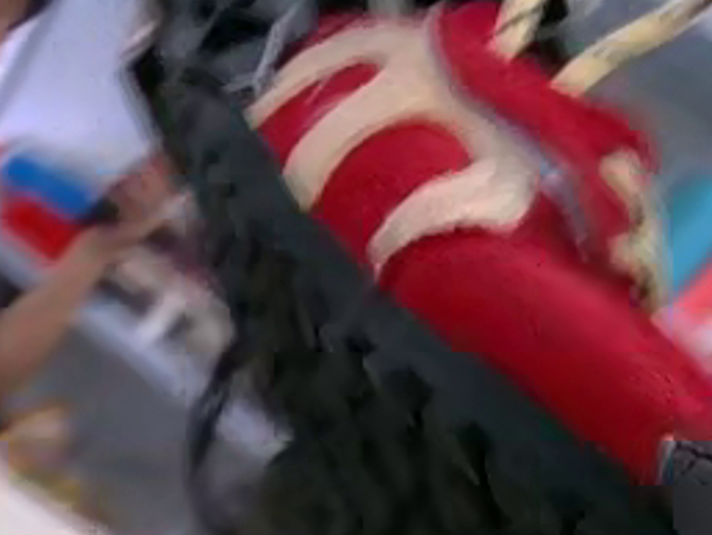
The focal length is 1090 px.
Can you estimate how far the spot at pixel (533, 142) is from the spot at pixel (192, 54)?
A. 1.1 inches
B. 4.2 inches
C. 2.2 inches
B

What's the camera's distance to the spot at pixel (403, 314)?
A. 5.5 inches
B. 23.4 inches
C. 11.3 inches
A

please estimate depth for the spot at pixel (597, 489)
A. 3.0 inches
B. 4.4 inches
B

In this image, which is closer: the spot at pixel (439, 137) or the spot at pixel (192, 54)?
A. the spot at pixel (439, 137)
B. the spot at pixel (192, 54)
A

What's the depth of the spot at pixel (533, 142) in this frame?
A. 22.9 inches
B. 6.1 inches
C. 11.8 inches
B

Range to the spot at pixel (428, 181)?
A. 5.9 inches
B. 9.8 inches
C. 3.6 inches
A

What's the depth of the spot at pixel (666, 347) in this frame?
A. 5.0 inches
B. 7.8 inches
A

